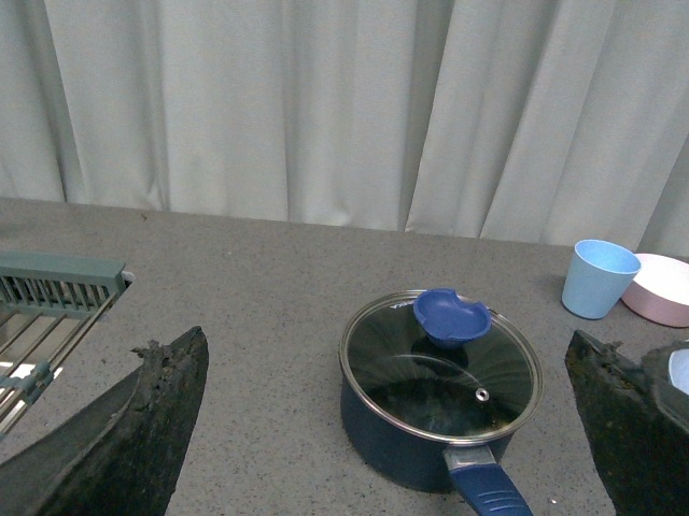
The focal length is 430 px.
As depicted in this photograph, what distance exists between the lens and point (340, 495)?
0.34 meters

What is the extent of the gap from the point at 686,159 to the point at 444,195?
36.1 cm

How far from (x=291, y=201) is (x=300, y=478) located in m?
0.46

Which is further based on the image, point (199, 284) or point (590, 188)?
point (590, 188)

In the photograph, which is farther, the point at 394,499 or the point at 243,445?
the point at 243,445

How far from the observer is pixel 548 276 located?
2.091ft

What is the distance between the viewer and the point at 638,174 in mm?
637

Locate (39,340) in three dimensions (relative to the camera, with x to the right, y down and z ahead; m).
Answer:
(-0.397, 0.098, 0.554)

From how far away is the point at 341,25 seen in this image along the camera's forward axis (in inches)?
21.98

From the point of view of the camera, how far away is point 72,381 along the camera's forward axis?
0.43 meters

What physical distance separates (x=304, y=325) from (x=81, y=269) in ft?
1.06

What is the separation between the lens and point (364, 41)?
559 mm

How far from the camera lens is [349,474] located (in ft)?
1.18

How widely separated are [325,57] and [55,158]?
492 millimetres

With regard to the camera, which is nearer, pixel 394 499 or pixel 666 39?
pixel 394 499

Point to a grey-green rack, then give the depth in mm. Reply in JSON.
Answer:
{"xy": [48, 312], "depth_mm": 607}

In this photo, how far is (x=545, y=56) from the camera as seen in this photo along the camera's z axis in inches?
21.36

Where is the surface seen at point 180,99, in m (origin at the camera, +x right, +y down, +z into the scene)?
(-0.240, -0.243, 0.627)
